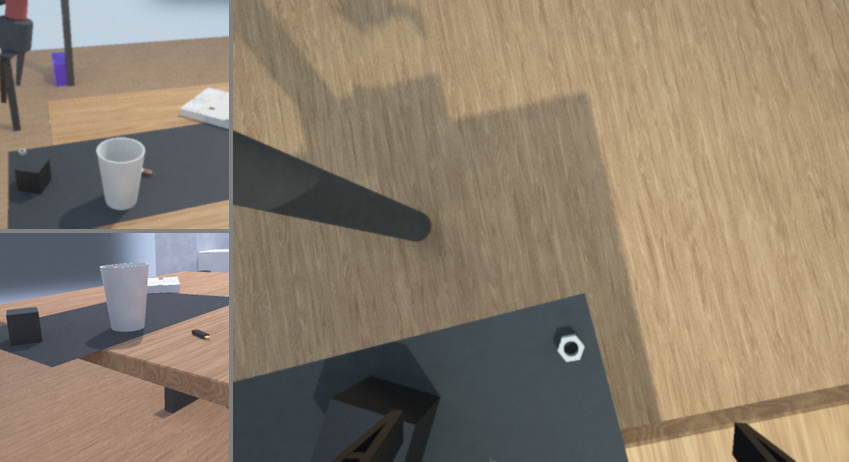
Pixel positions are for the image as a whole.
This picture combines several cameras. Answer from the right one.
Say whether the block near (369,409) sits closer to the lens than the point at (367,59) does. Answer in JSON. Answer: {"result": true}
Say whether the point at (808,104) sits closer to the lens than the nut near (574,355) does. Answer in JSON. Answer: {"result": false}
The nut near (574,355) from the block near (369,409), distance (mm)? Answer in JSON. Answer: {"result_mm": 131}
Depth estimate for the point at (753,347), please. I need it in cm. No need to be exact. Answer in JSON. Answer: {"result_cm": 113}
